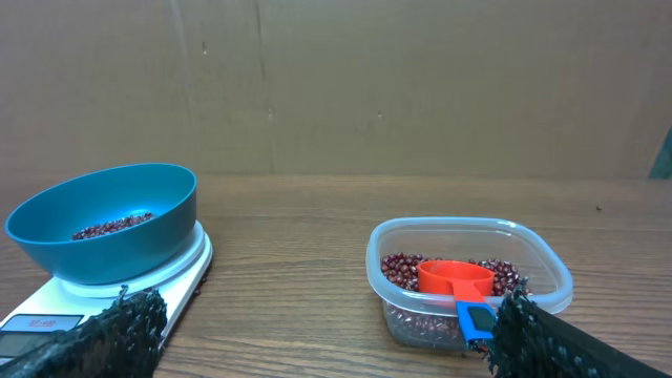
Between the surface at (x=600, y=128) and the surface at (x=147, y=257), what's closest to the camera?
=> surface at (x=147, y=257)
Is the surface at (x=497, y=334) nearer than 0.2 m to the camera or not? (Y/N)
=> Y
What is the direct line distance between the surface at (x=580, y=122) and the surface at (x=322, y=312) (m)? Leave out the unit.
=> 0.523
What's the z-distance of the surface at (x=192, y=127) from the camera (m)? Leave out the unit.
=> 0.623
The surface at (x=580, y=122): less than 0.2 m from camera? (Y/N)
=> N
